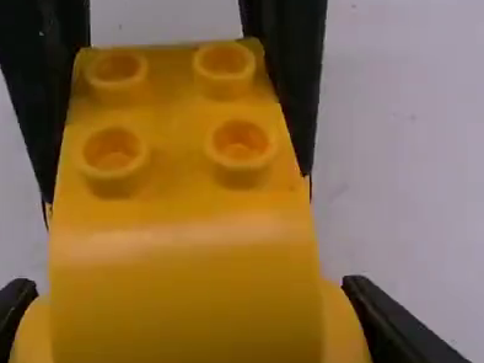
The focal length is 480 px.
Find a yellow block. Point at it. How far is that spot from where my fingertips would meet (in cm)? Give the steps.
Where the fingertips would meet: at (196, 305), depth: about 9.5 cm
Yellow block: at (184, 271), depth: about 5.8 cm
Ahead = object depth - fingertip depth = 5.8 - 9.5 = -3.7 cm
Right of the fingertips: about -0.2 cm
Down from the fingertips: about -1.8 cm
Distance = sqrt(ahead^2 + right^2 + down^2) = sqrt((-3.7)^2 + (-0.2)^2 + (-1.8)^2) = 4.1 cm
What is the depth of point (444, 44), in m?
0.182
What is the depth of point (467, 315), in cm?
11.0
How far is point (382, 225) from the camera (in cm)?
12.7
